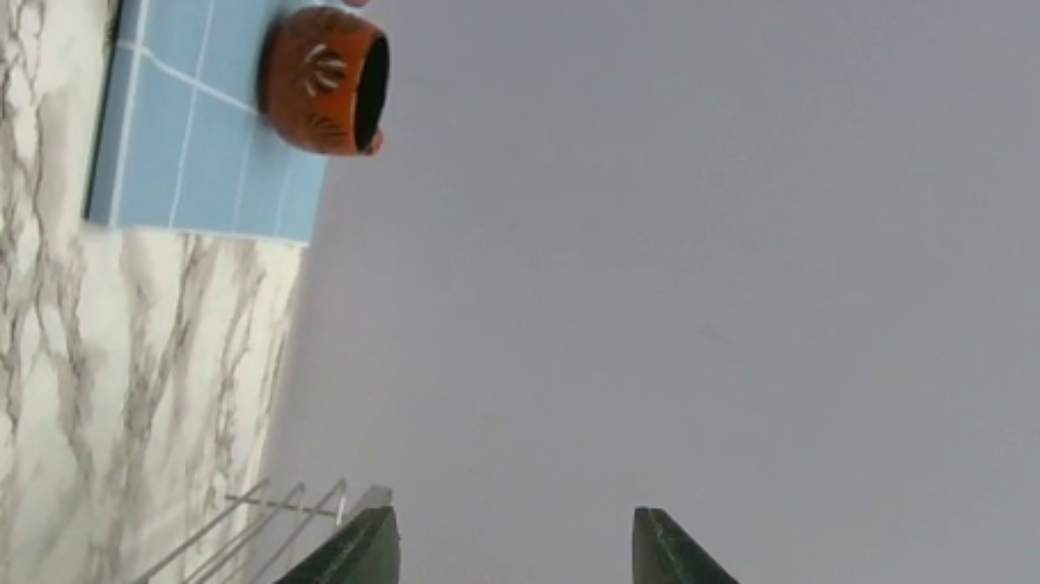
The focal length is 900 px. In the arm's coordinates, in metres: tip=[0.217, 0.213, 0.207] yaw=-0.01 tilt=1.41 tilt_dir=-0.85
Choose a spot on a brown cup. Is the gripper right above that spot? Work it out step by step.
Brown cup: at (326, 58)
Going straight down, the gripper lands: left of the picture
Gap right in the picture ≈ 0.136 m
Gap up in the picture ≈ -0.366 m
Picture right, in the arm's axes = (cos(yaw), sin(yaw)) = (cos(-0.01), sin(-0.01)) = (1.000, -0.010)
Picture up, in the arm's axes = (-sin(yaw), cos(yaw)) = (0.010, 1.000)
Move = gap right · picture right + gap up · picture up = 0.136 · (1.000, -0.010) + (-0.366) · (0.010, 1.000) = (0.132, -0.367) m
Target = tip + move = (0.217, 0.213) + (0.132, -0.367) = (0.349, -0.154) m
Length of the move = √(0.132² + (-0.367)²) = 0.390 m
Lined up (within 0.02 m)? 0.390 ≥ 0.02, so no
